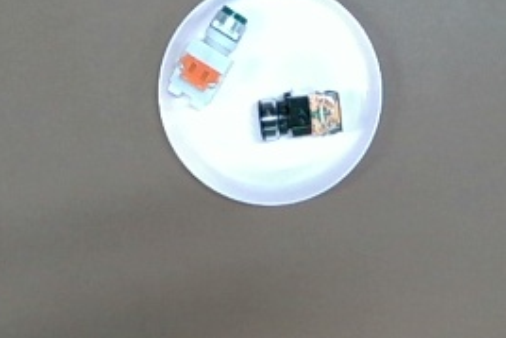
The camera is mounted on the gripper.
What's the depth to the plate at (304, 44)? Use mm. 609
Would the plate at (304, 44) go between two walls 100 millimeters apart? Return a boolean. False
